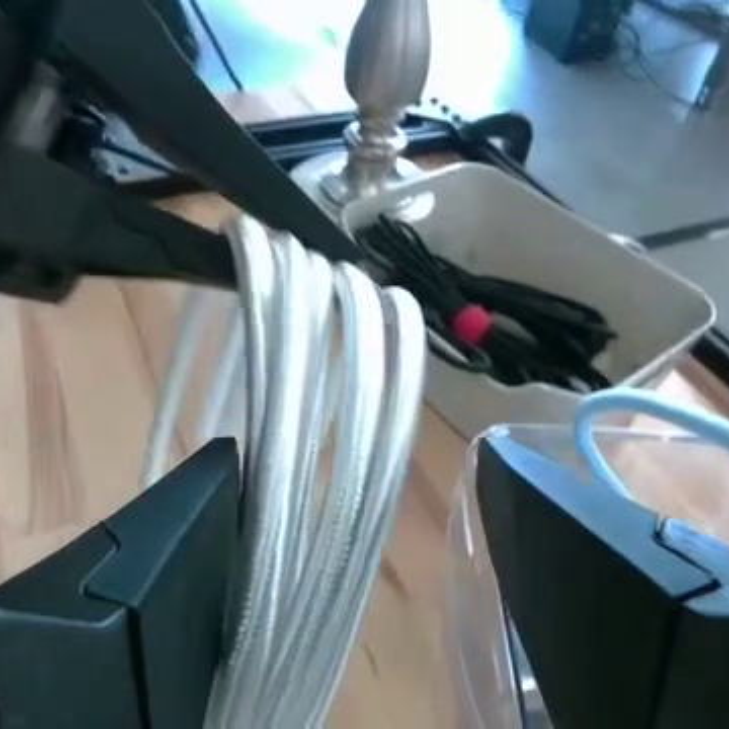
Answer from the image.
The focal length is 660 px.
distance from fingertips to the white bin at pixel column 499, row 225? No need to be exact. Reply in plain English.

The Euclidean distance from the gripper fingertips to the white bin at pixel column 499, row 225 is 0.38 m.

